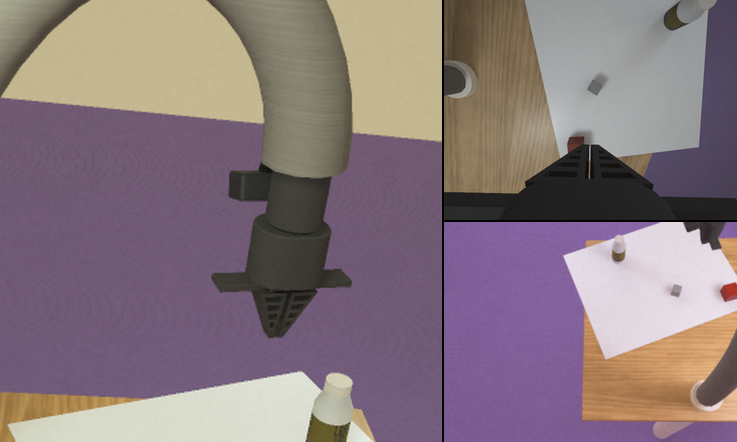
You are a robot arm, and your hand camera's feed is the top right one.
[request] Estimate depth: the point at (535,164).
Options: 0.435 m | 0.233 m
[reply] 0.435 m
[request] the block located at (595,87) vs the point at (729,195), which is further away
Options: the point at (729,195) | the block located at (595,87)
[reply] the point at (729,195)
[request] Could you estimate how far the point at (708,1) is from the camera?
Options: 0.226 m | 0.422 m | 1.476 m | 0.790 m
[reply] 0.226 m
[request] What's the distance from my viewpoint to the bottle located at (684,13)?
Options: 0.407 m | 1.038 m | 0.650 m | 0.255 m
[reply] 0.255 m
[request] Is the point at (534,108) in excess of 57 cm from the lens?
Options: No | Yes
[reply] No
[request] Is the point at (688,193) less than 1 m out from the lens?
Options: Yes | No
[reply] No
